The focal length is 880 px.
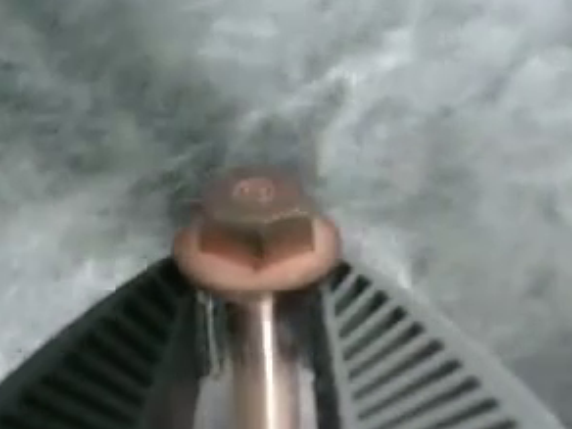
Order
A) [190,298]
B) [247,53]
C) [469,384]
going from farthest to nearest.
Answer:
[247,53], [190,298], [469,384]

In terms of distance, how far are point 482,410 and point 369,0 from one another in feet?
0.24

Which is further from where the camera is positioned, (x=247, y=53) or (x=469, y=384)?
(x=247, y=53)

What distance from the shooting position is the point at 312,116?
144mm

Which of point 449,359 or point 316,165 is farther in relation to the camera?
point 316,165

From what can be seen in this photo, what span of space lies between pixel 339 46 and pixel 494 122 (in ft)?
0.10

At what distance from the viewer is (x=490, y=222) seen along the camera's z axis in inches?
6.02

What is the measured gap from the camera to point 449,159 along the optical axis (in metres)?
0.15

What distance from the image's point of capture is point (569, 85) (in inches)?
5.94

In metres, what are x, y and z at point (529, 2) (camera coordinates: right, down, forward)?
(0.041, -0.036, 0.147)

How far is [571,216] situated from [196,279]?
2.87 inches

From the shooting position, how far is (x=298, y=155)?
0.473 feet

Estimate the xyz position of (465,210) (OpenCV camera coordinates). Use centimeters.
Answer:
(3.1, -0.1, 15.2)

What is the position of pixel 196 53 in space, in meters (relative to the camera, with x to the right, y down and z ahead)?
(-0.014, -0.025, 0.138)

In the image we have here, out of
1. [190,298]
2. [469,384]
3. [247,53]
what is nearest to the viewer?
[469,384]

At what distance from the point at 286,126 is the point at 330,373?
0.05m

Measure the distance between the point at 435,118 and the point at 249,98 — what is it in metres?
0.03

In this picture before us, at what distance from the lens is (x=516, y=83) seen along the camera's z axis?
0.489ft

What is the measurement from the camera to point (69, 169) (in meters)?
0.14

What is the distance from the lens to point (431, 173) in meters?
0.15

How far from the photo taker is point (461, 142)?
0.15m

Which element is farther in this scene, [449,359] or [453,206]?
[453,206]
